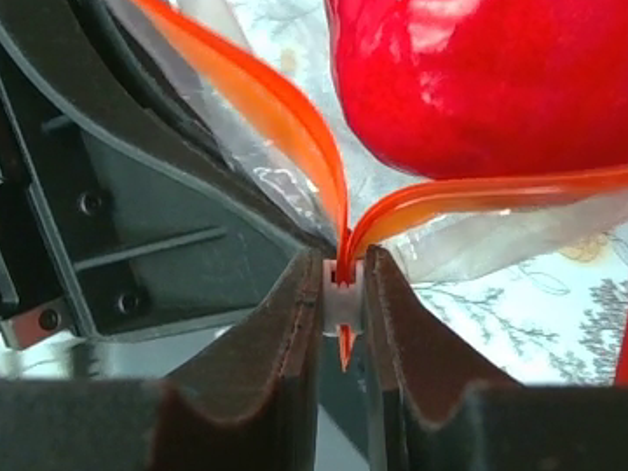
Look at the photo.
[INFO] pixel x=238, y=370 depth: 8 cm
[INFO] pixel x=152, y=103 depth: 18 cm
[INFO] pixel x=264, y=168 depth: 16 cm
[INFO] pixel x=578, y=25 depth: 11 cm
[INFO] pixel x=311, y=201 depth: 16 cm
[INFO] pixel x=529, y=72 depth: 11 cm
